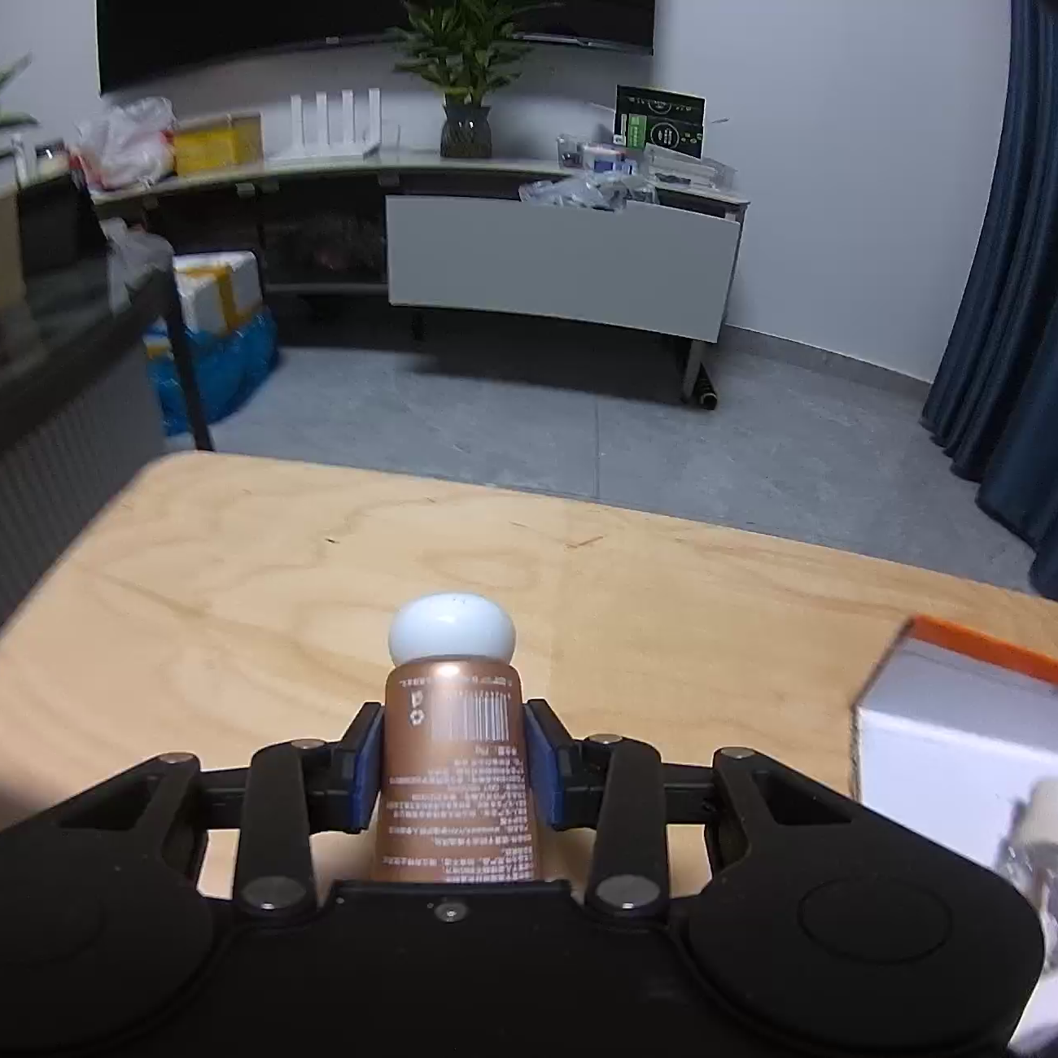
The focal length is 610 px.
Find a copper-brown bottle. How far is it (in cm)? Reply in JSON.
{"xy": [453, 733], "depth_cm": 11.5}
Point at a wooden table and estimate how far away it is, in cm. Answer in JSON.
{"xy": [285, 587], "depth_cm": 22.3}
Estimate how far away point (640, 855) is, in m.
0.062
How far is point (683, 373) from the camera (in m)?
1.202
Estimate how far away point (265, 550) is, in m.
0.237
